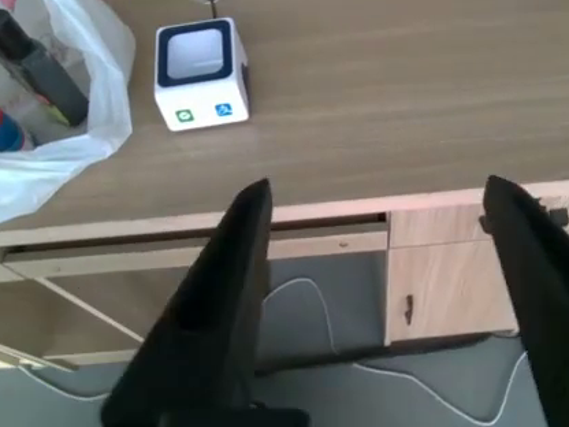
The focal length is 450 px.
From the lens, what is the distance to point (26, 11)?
622 mm

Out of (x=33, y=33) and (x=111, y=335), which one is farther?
(x=111, y=335)

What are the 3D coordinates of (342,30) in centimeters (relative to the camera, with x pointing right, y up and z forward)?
(8.1, 25.1, 61.1)

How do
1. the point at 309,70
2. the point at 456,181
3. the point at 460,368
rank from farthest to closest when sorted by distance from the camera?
the point at 460,368 > the point at 309,70 > the point at 456,181

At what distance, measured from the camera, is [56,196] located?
1.738ft

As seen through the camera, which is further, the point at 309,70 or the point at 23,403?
the point at 23,403

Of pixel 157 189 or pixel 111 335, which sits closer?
pixel 157 189

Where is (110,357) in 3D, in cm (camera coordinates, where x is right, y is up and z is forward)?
(-40.9, -34.3, 112.5)

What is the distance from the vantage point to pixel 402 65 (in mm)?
559

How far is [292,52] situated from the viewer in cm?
60.4

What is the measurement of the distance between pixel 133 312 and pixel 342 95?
639 mm

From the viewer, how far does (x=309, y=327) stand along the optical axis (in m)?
1.124

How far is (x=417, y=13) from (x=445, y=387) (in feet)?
2.723

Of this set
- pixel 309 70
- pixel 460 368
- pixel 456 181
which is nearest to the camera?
pixel 456 181

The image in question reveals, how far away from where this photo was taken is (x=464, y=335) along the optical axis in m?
1.077

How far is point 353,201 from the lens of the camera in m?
0.465

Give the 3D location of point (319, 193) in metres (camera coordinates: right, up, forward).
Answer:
(0.038, 0.021, 0.475)

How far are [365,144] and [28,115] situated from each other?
1.397 ft

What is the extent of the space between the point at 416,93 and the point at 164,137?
1.004 feet

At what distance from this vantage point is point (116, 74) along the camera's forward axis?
1.739 ft

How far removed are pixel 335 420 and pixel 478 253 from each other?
0.612 m

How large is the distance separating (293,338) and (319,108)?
0.723m

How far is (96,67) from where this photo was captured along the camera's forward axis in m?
0.554
